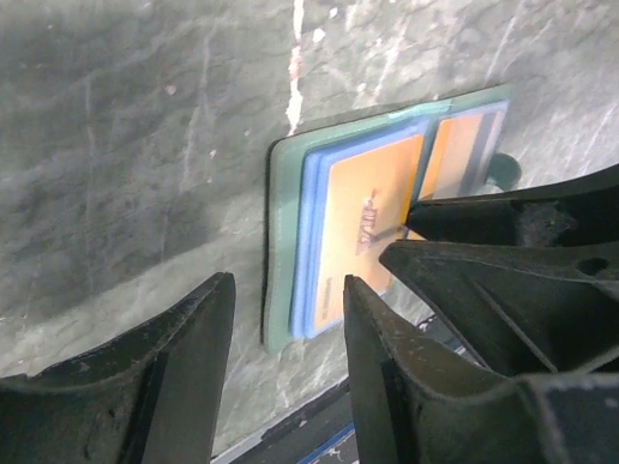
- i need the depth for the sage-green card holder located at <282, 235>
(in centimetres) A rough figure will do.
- About 19 centimetres
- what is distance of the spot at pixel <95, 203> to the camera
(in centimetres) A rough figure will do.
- About 13 centimetres
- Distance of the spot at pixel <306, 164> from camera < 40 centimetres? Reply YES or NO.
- YES
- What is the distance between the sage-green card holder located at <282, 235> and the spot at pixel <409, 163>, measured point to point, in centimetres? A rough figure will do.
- About 7 centimetres
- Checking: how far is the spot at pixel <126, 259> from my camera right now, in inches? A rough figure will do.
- About 6 inches
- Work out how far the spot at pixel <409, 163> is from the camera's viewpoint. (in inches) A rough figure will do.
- About 8 inches
